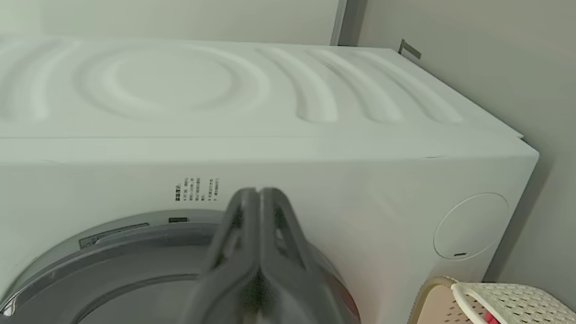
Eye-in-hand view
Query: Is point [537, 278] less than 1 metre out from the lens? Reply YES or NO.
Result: YES.
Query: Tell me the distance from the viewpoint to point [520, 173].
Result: 51.2 centimetres.
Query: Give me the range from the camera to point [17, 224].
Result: 36.5 centimetres.
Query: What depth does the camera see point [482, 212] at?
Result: 52.3 centimetres.
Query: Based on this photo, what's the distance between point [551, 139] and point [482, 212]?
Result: 12.3 centimetres.
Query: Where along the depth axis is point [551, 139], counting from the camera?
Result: 55.1 centimetres.
